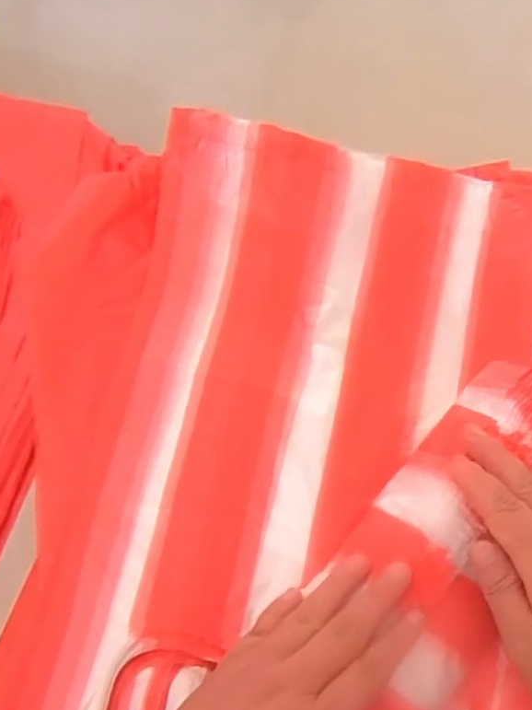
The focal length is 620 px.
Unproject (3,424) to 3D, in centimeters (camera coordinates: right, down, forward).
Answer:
(-16.8, 5.2, 43.6)

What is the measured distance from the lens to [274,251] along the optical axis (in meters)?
0.446

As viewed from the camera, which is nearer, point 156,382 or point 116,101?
point 156,382

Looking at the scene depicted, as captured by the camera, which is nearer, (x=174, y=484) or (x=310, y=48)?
(x=174, y=484)

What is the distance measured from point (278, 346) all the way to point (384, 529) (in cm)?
14.2

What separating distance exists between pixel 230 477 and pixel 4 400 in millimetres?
168

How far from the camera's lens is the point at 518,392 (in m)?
0.339

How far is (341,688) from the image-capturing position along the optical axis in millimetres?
271

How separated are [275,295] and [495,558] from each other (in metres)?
0.227

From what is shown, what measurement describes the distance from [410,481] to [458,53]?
0.592 m

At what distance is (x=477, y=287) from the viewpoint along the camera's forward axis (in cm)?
42.6

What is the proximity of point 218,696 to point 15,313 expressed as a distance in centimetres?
30.5

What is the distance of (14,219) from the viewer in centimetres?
50.6

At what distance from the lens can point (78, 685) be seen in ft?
1.067

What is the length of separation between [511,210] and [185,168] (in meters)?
0.212

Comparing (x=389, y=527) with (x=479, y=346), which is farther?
(x=479, y=346)

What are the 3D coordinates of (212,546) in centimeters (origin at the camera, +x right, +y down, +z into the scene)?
(-3.1, 11.4, 35.8)

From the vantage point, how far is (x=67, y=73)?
667mm

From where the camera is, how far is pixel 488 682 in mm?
306

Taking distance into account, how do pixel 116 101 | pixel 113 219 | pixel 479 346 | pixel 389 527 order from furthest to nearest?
pixel 116 101 > pixel 113 219 > pixel 479 346 > pixel 389 527

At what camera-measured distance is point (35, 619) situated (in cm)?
35.9

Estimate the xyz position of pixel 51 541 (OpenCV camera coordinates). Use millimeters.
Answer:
(-127, 115, 379)

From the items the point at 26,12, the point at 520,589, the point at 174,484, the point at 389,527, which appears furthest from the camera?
the point at 26,12
